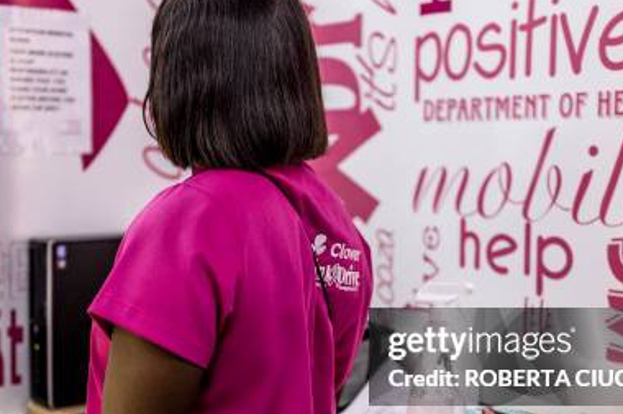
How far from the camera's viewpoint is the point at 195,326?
112 cm

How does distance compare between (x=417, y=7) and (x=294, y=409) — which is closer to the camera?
(x=294, y=409)

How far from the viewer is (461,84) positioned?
8.34 feet

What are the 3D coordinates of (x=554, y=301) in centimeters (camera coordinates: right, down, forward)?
(57, 22, 233)

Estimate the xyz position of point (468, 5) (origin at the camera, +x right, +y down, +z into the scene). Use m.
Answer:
(0.39, -0.50, 2.53)

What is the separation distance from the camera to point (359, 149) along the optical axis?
2.83 m

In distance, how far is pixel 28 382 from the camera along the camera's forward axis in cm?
275

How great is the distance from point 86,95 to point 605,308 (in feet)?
4.98

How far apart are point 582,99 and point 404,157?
0.56 meters

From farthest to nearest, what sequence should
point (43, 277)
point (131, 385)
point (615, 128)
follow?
point (43, 277) > point (615, 128) > point (131, 385)

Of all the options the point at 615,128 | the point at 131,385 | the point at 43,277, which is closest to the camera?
the point at 131,385

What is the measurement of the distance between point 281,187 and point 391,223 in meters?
1.49

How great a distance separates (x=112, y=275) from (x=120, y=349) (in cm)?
9

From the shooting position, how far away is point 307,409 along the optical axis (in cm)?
121

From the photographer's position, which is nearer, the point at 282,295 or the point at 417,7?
the point at 282,295

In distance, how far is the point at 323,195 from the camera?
4.46ft

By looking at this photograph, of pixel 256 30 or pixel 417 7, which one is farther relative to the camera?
pixel 417 7

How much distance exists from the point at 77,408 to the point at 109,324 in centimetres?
157

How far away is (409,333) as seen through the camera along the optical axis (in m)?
2.49

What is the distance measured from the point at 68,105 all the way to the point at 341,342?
1.63 m

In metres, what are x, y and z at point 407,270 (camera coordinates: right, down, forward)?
(0.26, 0.17, 2.68)

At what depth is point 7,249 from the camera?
8.85ft

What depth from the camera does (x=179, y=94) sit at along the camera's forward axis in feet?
4.09
